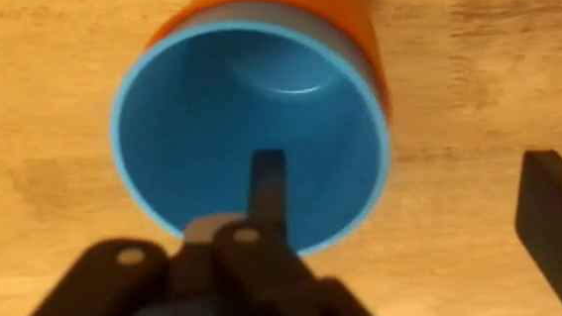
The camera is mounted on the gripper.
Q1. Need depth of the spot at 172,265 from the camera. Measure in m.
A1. 0.121 metres.

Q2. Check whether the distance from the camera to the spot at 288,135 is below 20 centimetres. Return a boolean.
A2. False

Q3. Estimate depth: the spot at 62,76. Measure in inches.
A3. 12.6 inches.

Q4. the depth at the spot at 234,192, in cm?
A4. 23.1 centimetres.

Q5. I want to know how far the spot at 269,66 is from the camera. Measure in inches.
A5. 11.0 inches.

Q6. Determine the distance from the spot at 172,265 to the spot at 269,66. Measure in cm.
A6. 16.7 centimetres.

